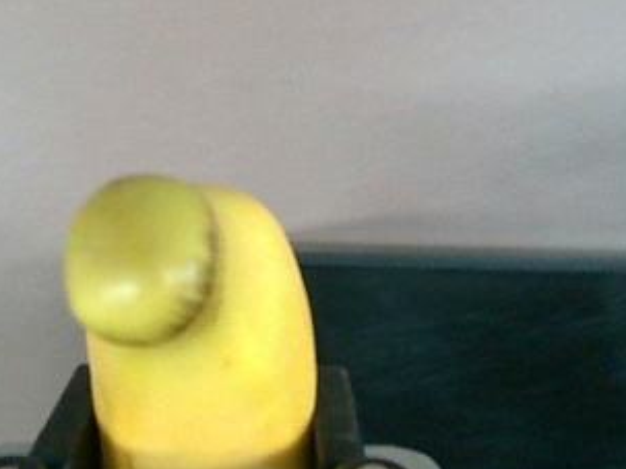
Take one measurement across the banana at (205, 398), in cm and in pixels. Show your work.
True span ≈ 3.7 cm
Opposite edges: (96, 411), (316, 385)
Apparent span = sqrt((316 - 96)^2 + (411 - 385)^2) = 222 px
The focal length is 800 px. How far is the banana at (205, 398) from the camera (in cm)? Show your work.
Distance = focal length * true span / apparent span = 800 * 3.7 / 222 = 13.3 cm
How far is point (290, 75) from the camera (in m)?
0.345
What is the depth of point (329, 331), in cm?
33.4
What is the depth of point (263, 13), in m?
0.345
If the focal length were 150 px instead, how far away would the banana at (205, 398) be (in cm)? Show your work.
Distance = focal length * true span / apparent span = 150 * 3.7 / 222 = 2.5 cm
